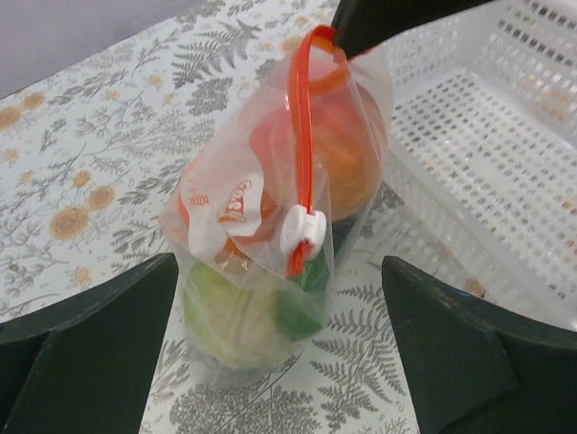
Camera distance of point (536, 96)? Round it. Tell me briefly.
=> Roughly 43 centimetres from the viewpoint.
How far is point (311, 178) from point (536, 96)? Round it. Tell me briefly.
=> Roughly 42 centimetres in a straight line.
Quick one: depth of point (311, 178)? Round it. Answer in a sentence.
=> It's 13 centimetres away.
Give me the depth of point (55, 408). Round it. Tell me briefly.
=> Looks like 7 centimetres.
camera to point (395, 233) distance pls
Round it. Tell me briefly.
=> 36 centimetres, roughly.
i need the depth for point (562, 250)
Round it. Tell me briefly.
=> 35 centimetres.
